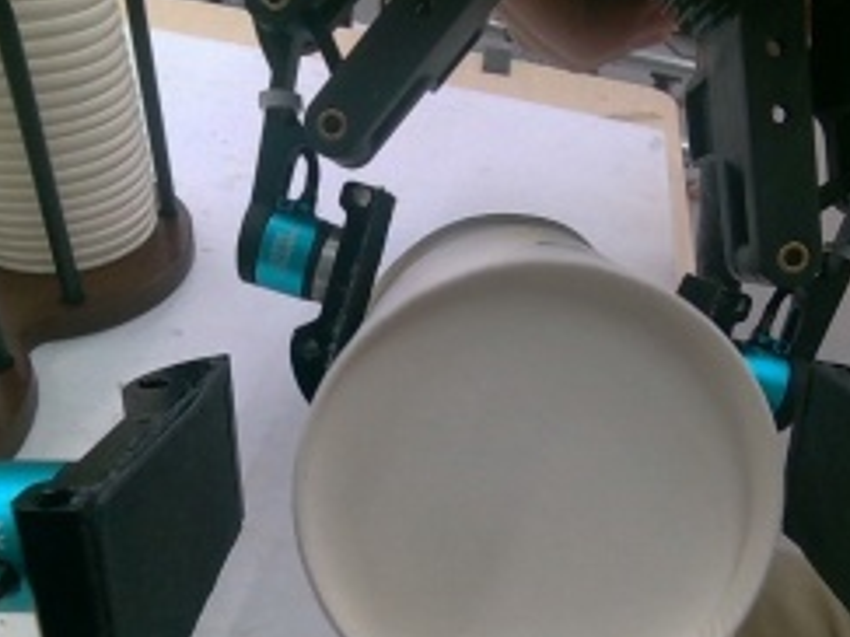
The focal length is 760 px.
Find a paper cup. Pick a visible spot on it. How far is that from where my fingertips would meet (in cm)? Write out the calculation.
Where the fingertips would meet: pixel (509, 445), depth ≈ 11.4 cm
Paper cup: pixel (540, 488), depth ≈ 7.3 cm
Ahead = object depth − fingertip depth = 7.3 − 11.4 = -4.1 cm
Right of the fingertips ≈ 0.0 cm
Down from the fingertips ≈ 0.1 cm
Total distance = √(ahead² + right² + down²) = √((-4.1)² + 0.0² + 0.1²) = 4.1 cm
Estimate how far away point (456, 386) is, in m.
0.070
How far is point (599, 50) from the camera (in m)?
0.165
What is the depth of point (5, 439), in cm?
22.8
